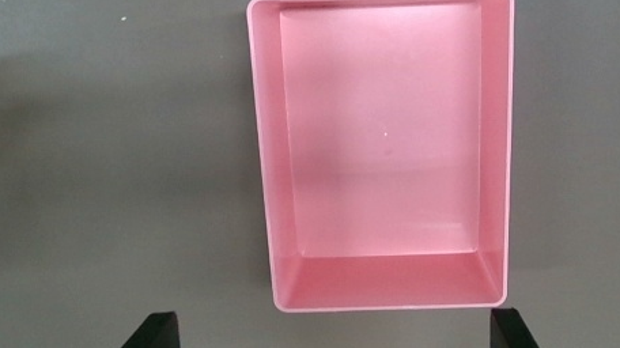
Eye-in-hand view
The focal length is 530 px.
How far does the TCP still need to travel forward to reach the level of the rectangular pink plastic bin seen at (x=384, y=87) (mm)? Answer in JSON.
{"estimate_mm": 437}
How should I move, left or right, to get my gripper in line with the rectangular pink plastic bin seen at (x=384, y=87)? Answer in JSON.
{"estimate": "right"}
